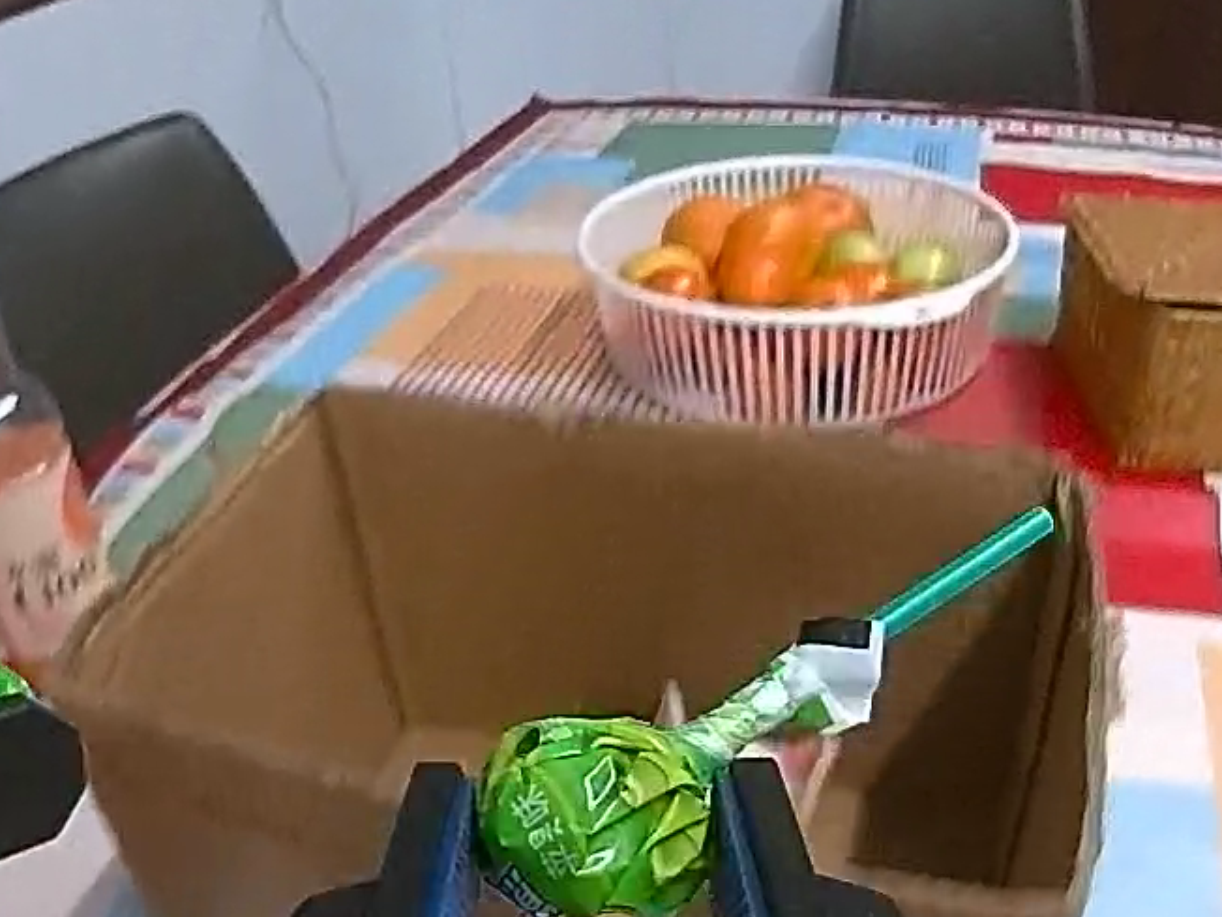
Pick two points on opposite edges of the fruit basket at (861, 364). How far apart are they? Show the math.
True span ≈ 21.3 cm
Edge pixels: (591, 281), (1000, 296)
Span in the image = √((1000 − 591)² + (296 − 281)²) = 409 px
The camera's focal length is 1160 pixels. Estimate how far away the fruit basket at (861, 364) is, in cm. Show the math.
Distance from the camera = focal length × true span ÷ span in the image = 1160 × 21.3 ÷ 409 = 60.4 cm
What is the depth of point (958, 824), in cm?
34.9
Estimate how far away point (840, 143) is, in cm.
103.2
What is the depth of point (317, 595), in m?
0.362
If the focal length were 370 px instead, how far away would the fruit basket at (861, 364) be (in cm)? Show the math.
Distance from the camera = focal length × true span ÷ span in the image = 370 × 21.3 ÷ 409 = 19.3 cm
